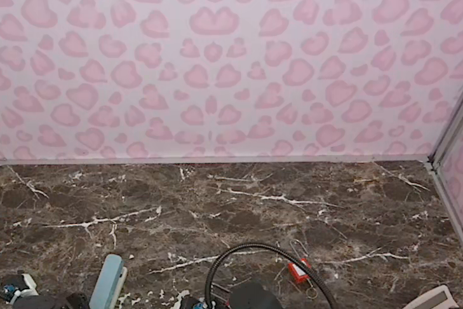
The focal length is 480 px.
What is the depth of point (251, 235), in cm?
108.3
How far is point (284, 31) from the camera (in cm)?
100.0
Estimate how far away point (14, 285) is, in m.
0.746
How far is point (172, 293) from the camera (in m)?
0.991
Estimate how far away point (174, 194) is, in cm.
116.5
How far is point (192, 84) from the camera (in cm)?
109.9
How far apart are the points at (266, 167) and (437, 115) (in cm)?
43.2
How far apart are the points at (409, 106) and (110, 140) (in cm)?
74.2
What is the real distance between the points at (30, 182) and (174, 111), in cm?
40.2
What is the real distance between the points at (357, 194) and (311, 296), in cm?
32.2
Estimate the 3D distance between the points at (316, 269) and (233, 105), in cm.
42.9
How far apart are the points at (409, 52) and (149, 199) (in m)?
0.671
